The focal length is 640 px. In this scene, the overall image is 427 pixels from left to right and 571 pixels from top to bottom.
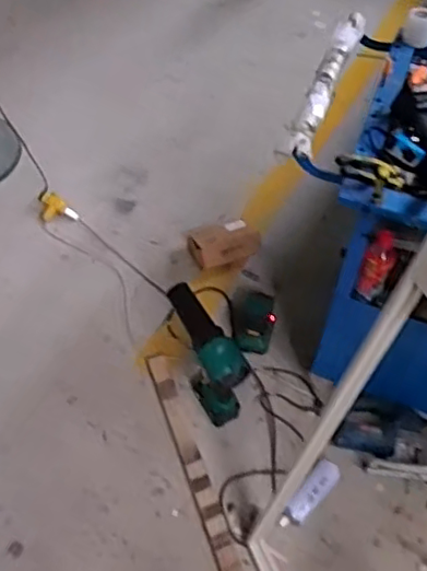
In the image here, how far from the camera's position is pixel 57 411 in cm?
169.4

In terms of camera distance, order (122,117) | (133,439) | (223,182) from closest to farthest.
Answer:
(133,439) < (122,117) < (223,182)

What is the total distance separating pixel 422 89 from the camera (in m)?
1.188

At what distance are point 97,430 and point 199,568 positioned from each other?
417mm

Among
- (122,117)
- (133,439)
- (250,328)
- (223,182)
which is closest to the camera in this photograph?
(133,439)

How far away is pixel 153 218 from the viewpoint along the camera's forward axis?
7.211 ft

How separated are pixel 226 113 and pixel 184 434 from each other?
1558 millimetres

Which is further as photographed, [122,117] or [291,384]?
[122,117]

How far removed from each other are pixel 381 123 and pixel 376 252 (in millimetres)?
259

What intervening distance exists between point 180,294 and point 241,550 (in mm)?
589

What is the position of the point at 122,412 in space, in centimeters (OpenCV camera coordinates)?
(-23.6, 32.8, 170.7)

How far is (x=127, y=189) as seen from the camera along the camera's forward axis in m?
2.203

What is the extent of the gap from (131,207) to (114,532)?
946 mm

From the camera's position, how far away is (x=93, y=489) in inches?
63.00

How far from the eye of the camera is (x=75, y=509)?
1571mm

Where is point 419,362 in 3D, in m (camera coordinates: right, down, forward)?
(0.484, 0.178, 1.526)

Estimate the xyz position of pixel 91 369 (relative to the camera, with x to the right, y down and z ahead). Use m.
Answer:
(-0.333, 0.224, 1.777)

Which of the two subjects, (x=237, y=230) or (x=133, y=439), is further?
(x=237, y=230)

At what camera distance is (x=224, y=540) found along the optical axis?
150.5cm

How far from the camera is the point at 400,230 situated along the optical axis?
1223 mm

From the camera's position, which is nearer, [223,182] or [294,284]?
[294,284]

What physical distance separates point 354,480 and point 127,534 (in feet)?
1.812

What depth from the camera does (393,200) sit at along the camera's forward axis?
1.091 metres
